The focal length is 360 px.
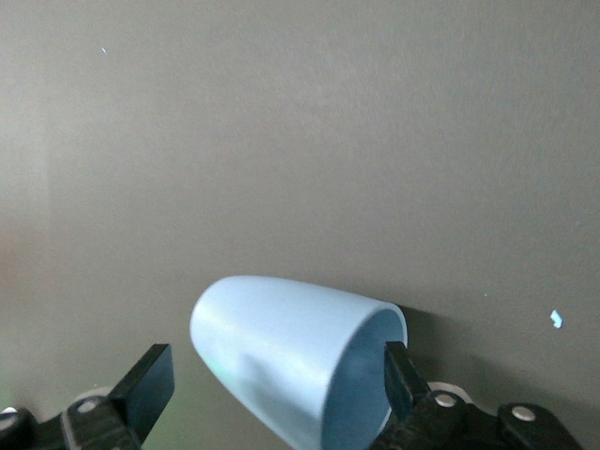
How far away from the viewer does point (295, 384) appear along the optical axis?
14.9cm

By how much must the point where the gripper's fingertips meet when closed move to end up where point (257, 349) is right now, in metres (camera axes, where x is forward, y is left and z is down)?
(0.003, 0.011, -0.007)

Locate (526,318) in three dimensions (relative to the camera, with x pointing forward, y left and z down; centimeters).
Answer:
(16.4, -10.2, 4.1)

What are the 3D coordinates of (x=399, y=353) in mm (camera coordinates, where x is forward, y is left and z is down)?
(137, -37, 47)

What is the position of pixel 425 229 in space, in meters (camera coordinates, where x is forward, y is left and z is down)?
(0.187, -0.063, 0.000)

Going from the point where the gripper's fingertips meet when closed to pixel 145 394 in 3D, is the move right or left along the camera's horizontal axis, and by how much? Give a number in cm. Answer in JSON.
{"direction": "left", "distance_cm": 4.4}

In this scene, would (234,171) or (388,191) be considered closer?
(388,191)

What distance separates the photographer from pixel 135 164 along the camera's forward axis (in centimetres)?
32.8

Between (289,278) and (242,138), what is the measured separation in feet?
0.34

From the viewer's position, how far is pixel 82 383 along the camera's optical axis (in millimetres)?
419

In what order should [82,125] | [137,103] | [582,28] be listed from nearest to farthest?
[582,28] < [137,103] < [82,125]

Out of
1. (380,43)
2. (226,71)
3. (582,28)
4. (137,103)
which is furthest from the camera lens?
(137,103)

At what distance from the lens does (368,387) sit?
198 millimetres

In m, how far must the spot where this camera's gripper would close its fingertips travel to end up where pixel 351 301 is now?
0.04

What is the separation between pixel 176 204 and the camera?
0.982 ft

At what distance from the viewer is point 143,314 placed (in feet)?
1.10

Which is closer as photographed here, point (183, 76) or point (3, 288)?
point (183, 76)

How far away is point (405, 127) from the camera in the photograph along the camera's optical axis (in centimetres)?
18.9

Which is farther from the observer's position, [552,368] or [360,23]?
[360,23]

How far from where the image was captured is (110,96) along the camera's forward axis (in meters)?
0.34

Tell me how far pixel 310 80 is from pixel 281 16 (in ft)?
0.16

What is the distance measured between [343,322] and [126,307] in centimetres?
27.6

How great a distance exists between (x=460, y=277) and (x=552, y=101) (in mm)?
87

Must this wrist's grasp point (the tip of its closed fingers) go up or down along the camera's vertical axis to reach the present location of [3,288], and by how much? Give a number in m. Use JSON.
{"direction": "down", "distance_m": 0.028}

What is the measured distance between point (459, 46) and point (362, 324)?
0.453 ft

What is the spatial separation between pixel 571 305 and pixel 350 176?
121 millimetres

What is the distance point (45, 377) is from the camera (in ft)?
1.57
